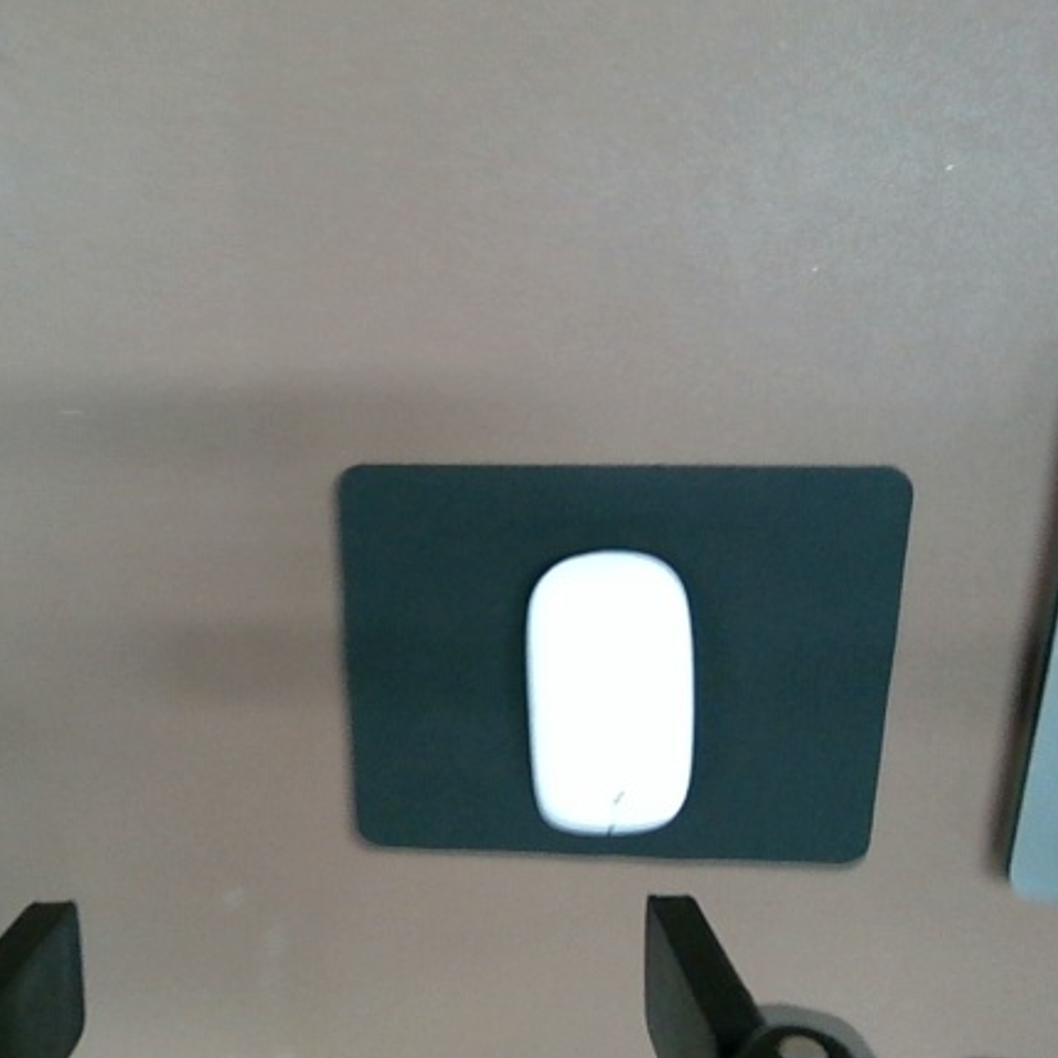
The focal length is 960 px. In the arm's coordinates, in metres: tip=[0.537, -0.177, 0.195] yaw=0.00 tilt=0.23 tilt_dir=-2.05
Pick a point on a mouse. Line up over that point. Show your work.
Mouse: pixel (611, 692)
Spot straight below the gripper: (458, 560)
Gap right in the image ≈ 0.057 m
Gap up in the image ≈ -0.044 m
Image right, in the arm's axes = (cos(yaw), sin(yaw)) = (cos(0.00), sin(0.00)) = (1.000, 0.000)
Image up, in the arm's axes = (-sin(yaw), cos(yaw)) = (0.000, 1.000)
Move = gap right × image right + gap up × image up = 0.057 × (1.000, 0.000) + (-0.044) × (0.000, 1.000) = (0.057, -0.044) m
Goal = tip + move = (0.537, -0.177) + (0.057, -0.044) = (0.594, -0.221) m
Distance to move = √(0.057² + (-0.044)²) = 0.072 m
Lined up already (within 0.02 m)? 0.072 ≥ 0.02, so no
